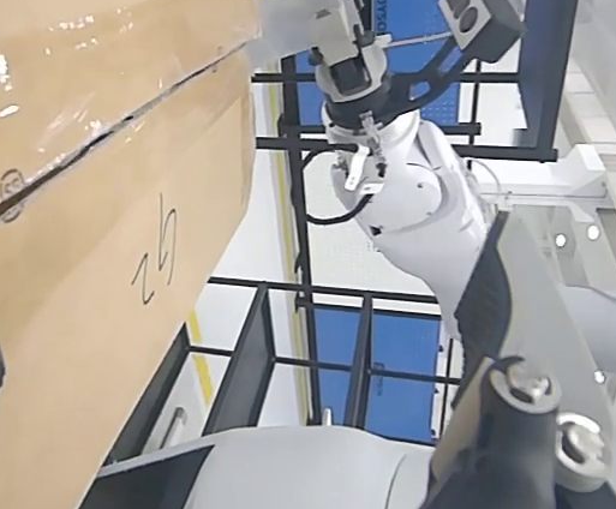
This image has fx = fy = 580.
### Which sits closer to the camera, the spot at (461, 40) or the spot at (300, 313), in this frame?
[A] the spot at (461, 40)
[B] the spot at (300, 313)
A

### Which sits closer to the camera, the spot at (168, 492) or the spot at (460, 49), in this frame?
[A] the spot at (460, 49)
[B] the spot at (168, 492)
A

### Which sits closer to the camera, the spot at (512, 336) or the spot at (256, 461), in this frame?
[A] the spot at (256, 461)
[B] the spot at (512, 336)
B

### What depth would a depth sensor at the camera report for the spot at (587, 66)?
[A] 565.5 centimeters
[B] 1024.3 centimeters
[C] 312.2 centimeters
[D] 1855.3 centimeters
A

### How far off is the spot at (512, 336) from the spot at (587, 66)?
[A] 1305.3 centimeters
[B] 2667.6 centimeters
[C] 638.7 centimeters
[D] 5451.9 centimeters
C

